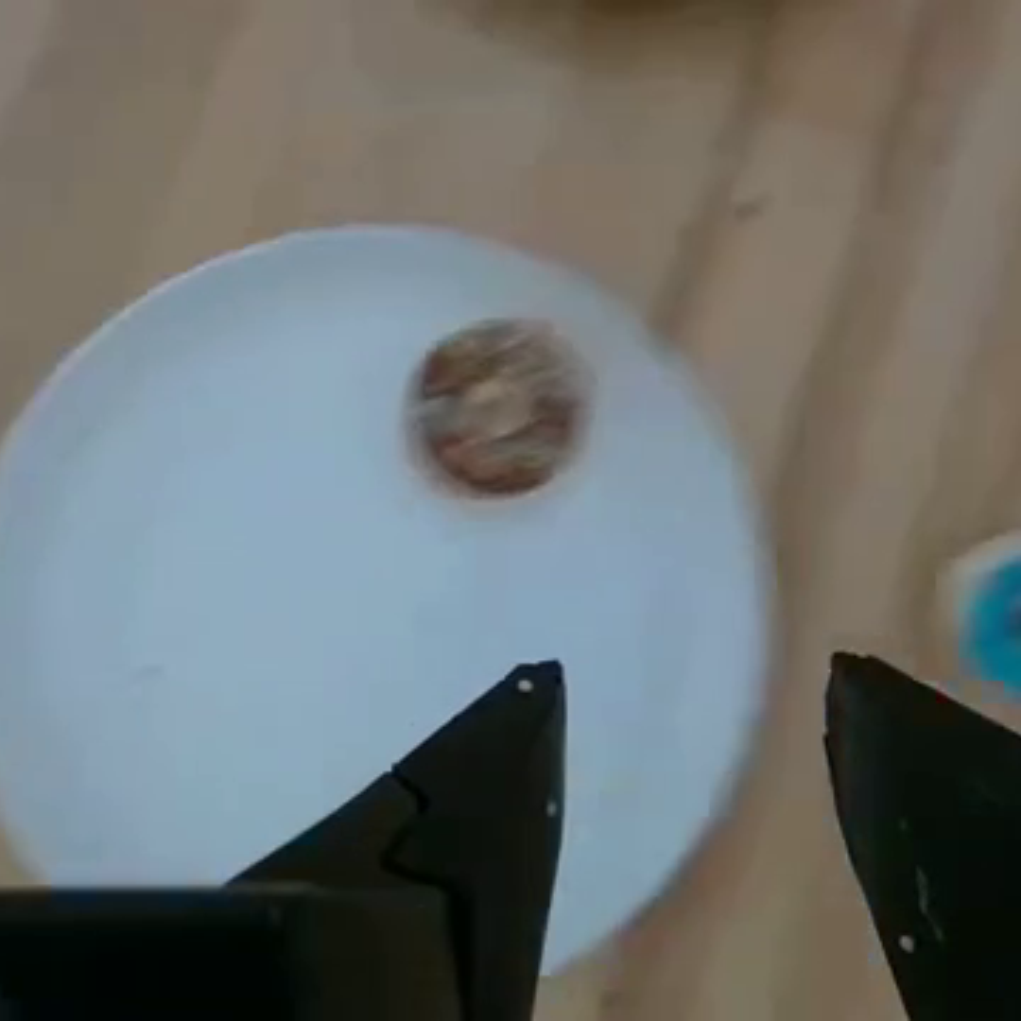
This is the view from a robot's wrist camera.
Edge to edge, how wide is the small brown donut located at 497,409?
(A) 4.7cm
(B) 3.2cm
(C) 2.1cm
A
